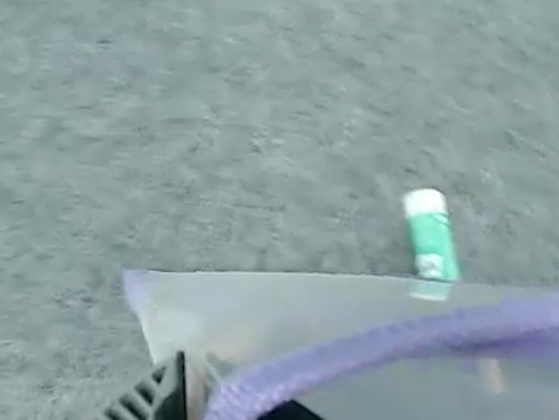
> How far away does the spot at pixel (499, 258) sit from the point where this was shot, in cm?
Around 35.3 centimetres.
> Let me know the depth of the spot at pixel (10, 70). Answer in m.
Roughly 0.338 metres from the viewpoint.
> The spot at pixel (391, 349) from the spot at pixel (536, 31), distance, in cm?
I get 38.4 centimetres.
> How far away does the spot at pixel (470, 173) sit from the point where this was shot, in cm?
I'd estimate 37.5 centimetres.
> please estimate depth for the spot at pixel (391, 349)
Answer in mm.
About 106 millimetres.
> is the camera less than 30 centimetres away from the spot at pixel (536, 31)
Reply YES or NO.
NO
